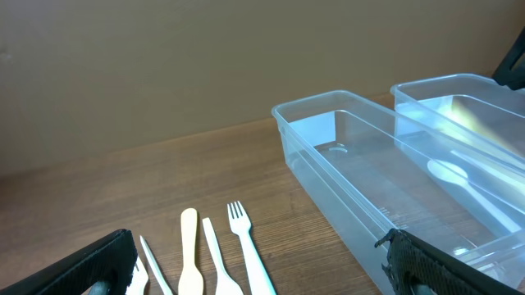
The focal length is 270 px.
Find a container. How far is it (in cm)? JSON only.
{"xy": [383, 176], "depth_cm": 38.7}
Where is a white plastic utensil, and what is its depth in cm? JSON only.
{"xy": [225, 282], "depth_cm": 27.8}
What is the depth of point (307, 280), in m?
0.267
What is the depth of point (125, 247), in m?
0.089
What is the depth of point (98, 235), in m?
0.375
